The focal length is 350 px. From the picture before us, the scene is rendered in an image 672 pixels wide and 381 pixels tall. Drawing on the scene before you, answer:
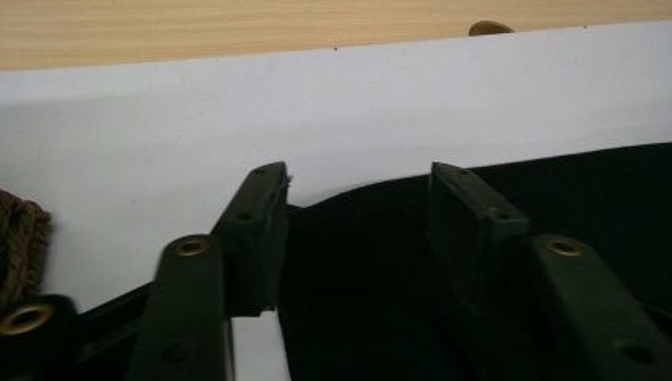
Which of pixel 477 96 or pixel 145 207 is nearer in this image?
pixel 145 207

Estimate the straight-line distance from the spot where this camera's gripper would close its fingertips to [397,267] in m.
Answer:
0.065

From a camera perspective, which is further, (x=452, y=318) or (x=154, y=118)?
(x=154, y=118)

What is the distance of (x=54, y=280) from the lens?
0.470ft

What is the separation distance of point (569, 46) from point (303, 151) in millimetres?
224

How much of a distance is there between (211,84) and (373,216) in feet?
0.389

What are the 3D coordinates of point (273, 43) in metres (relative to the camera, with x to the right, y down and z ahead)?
(-0.045, -0.104, 0.244)

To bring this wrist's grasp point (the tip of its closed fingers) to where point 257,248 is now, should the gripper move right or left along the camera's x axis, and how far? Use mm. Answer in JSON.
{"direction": "left", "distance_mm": 27}

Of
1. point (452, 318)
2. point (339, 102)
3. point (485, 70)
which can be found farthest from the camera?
point (485, 70)

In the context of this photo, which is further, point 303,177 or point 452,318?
point 303,177

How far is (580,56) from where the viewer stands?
25.5 cm

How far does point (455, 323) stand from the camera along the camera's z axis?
5.97 inches

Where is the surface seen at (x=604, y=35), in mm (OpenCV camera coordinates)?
(212, -122, 269)

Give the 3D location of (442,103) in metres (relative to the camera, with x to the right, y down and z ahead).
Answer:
(0.067, -0.054, 0.216)

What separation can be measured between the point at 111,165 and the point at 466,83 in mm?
213

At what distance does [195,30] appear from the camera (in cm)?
23.8

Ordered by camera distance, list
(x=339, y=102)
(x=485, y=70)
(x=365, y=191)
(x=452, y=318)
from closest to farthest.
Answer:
(x=452, y=318) → (x=365, y=191) → (x=339, y=102) → (x=485, y=70)

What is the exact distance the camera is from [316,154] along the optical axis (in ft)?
0.616

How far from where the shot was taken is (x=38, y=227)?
0.141 meters

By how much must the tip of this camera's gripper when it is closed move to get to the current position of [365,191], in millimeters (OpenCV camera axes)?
(5, -2, 68)

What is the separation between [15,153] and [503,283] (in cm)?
21.3

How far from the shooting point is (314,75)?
0.211m

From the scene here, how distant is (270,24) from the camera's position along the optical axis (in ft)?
0.823

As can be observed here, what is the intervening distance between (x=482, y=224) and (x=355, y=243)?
0.092m

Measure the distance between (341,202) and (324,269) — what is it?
1.36 inches

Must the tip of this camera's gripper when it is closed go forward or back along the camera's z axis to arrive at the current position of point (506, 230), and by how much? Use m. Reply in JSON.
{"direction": "back", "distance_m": 0.036}

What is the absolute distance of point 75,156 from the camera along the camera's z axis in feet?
0.547
